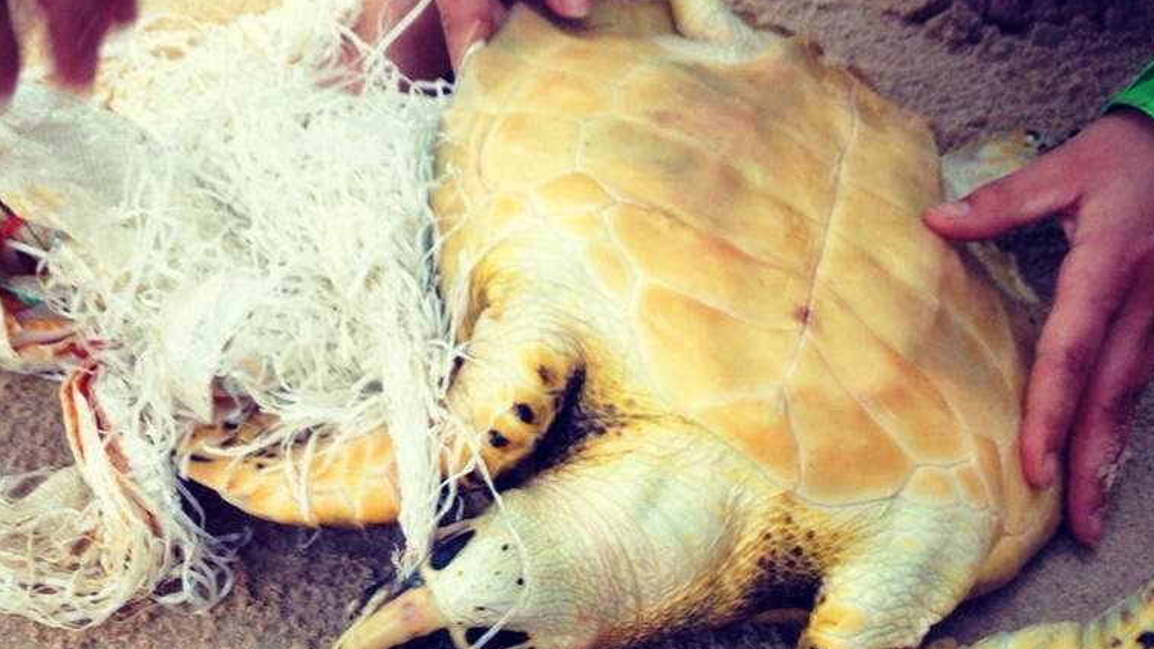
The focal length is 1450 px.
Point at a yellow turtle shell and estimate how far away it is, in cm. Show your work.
Pixel: (744, 256)
Edges: (478, 54), (1052, 495)
Apparent span = √((1052 − 478)² + (495 − 54)²) = 724 px
True span ≈ 36.6 cm
Depth = focal length × true span / apparent span = 1450 × 36.6 / 724 = 73.3 cm
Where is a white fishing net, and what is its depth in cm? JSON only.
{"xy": [161, 286], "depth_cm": 71.7}
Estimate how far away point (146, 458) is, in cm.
68.4
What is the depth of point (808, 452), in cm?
67.9
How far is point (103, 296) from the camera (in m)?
0.705
